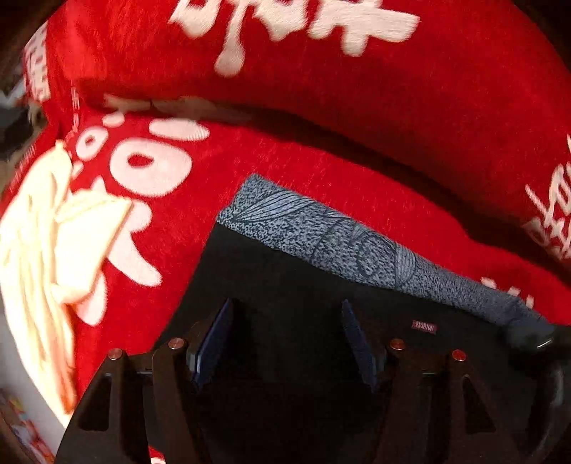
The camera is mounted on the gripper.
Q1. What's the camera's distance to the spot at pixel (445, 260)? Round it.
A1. 16cm

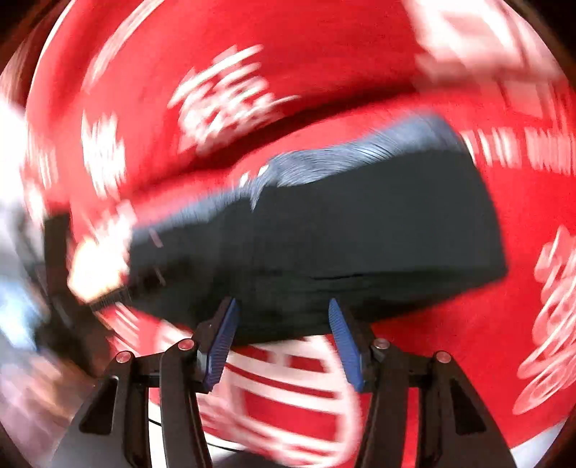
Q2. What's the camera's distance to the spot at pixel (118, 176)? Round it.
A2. 36cm

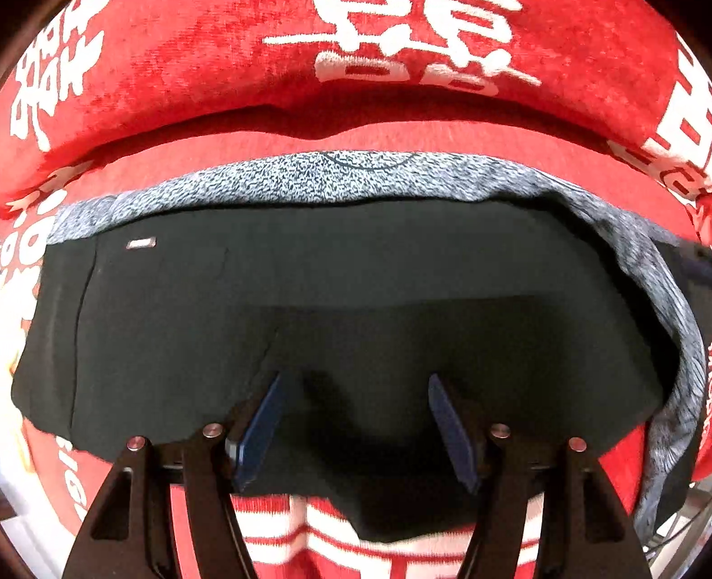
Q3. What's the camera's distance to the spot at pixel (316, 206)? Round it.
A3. 16cm

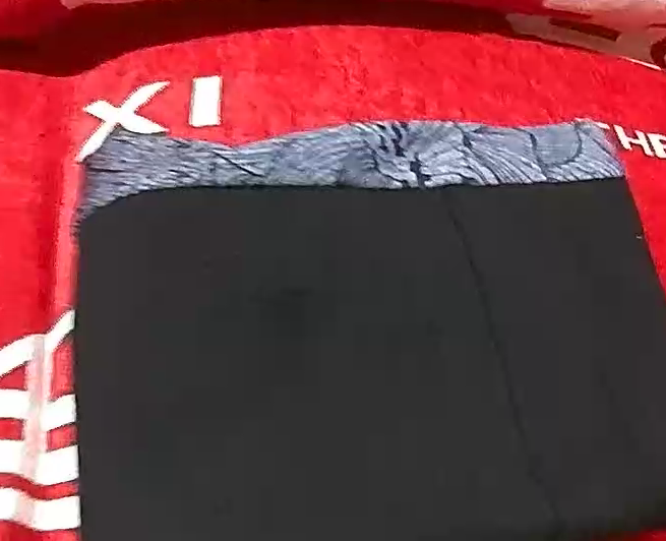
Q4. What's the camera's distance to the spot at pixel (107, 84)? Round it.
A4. 42cm

